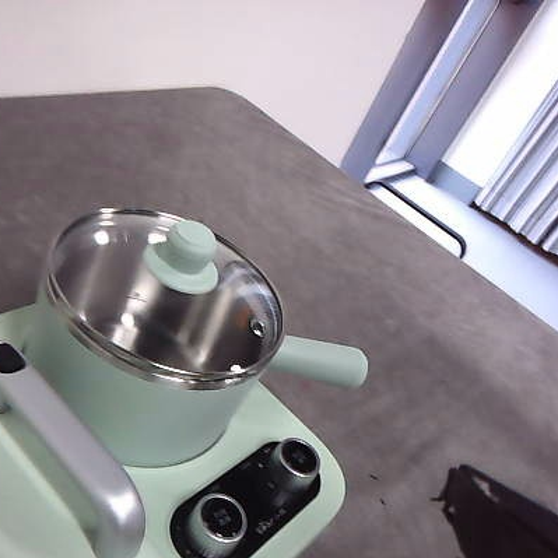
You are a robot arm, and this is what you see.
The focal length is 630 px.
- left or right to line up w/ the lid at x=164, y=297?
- Should be left.
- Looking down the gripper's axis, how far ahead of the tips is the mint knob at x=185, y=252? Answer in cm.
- 26.8cm more.
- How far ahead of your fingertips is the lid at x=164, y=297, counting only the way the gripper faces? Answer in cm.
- Roughly 25.5cm.
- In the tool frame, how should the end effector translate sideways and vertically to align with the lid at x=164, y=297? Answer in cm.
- It's 3.0cm left and 3.9cm down.
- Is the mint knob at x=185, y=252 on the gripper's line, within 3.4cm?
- yes
